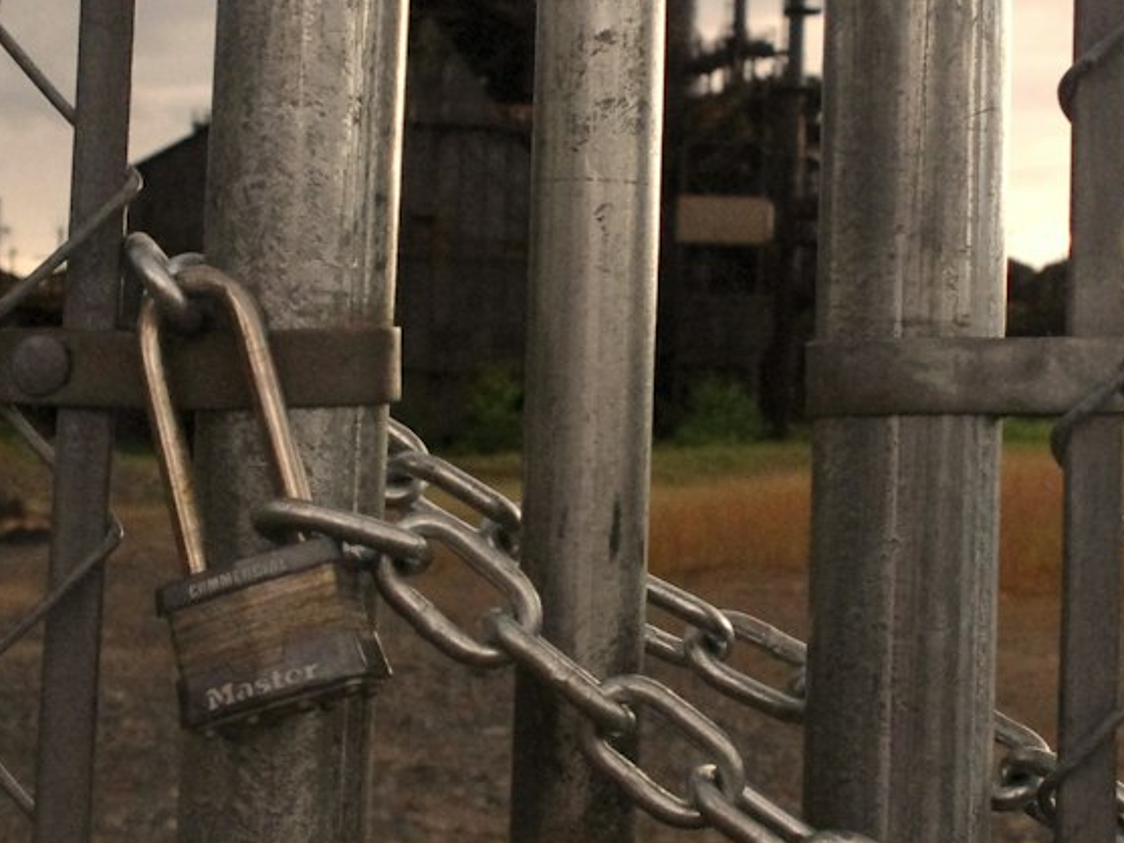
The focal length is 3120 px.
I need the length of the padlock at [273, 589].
That's around 9.6 cm.
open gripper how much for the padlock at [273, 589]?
Around 3.7 cm across.
